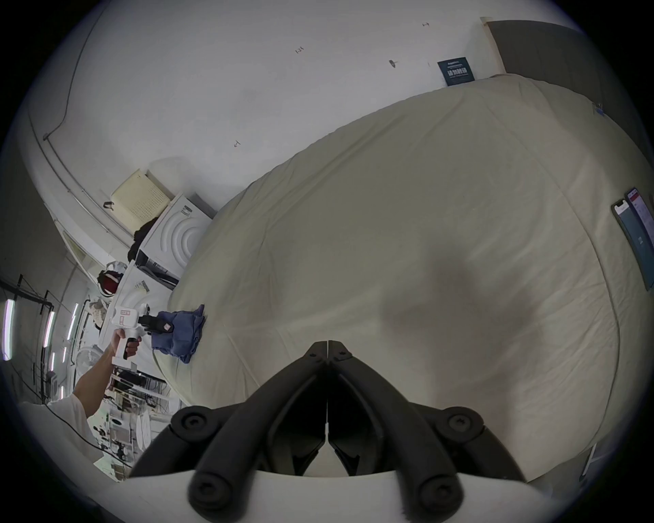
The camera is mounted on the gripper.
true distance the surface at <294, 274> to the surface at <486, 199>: 32.7 cm
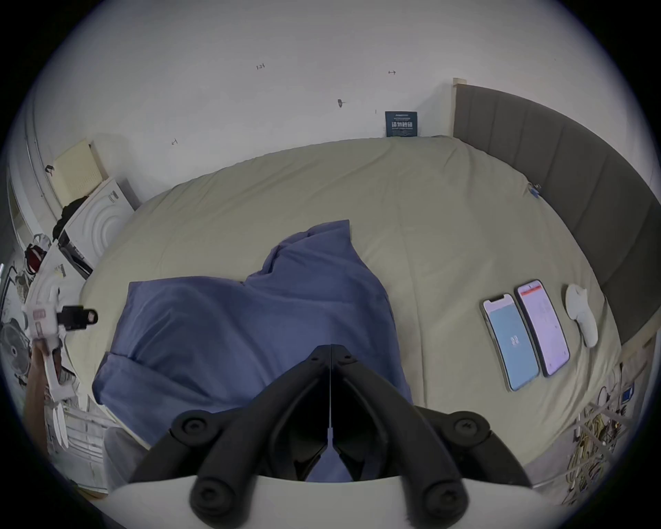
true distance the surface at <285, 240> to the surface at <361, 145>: 56.6 cm
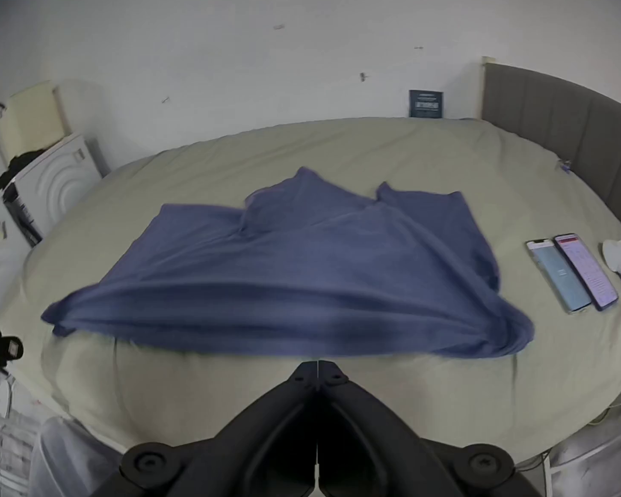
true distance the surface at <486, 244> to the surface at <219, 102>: 123.2 cm
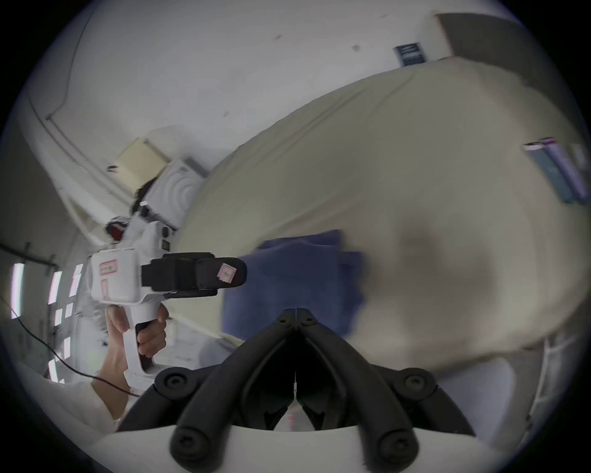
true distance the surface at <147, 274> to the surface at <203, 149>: 158.3 cm
